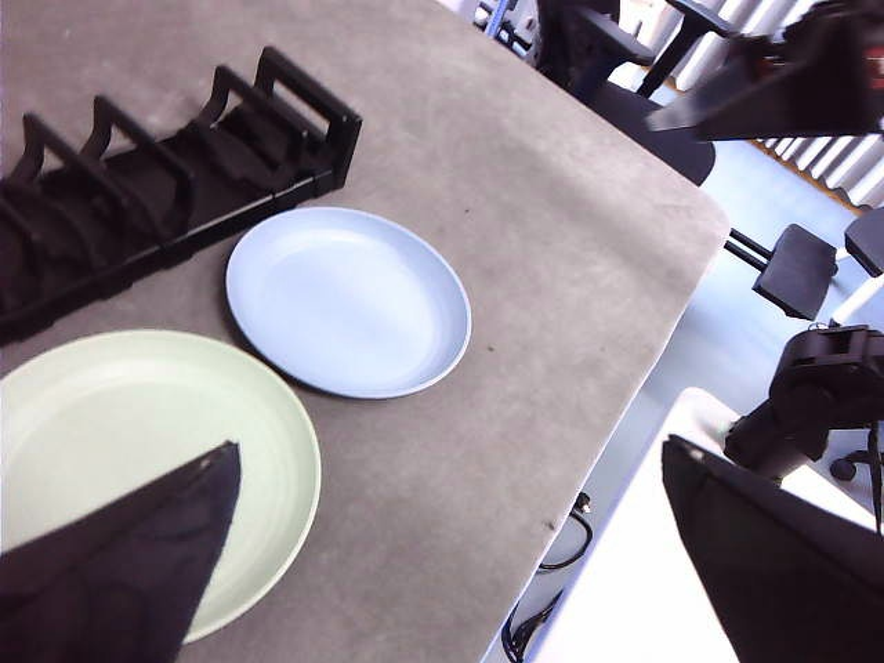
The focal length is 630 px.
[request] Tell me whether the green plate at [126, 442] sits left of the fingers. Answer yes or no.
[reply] yes
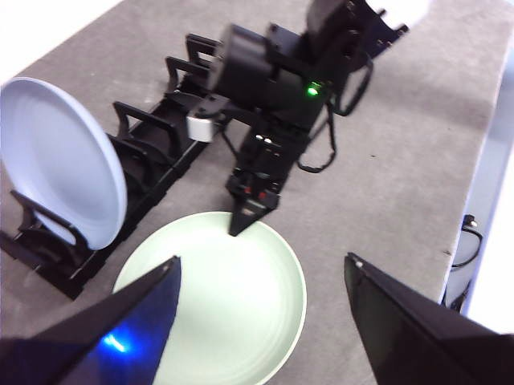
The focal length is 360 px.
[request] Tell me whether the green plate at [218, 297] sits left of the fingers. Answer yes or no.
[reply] yes
